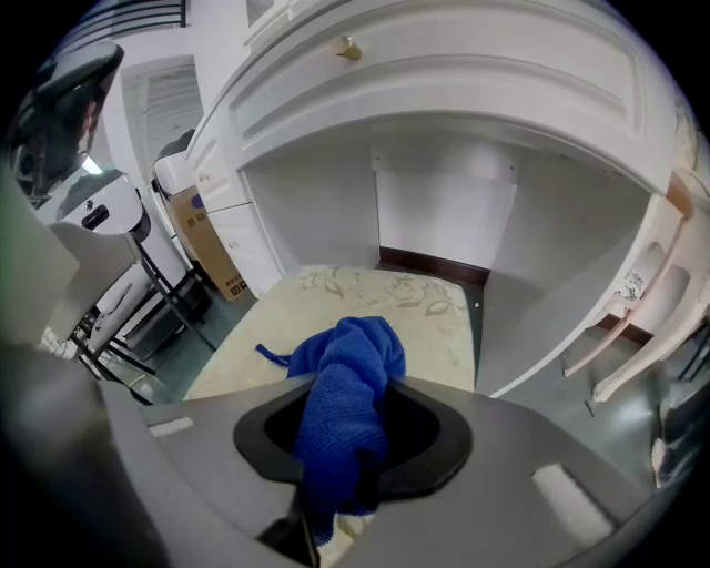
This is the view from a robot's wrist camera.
What distance is the seat seen at (x=388, y=294) from the camera at? Don't use digits.
Answer: one hundred seventy millimetres
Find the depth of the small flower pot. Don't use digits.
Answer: not in this picture
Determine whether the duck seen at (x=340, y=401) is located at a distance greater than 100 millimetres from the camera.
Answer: not in this picture
Locate the cloth with one point.
Answer: (x=348, y=382)
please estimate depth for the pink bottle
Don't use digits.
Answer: no pink bottle visible
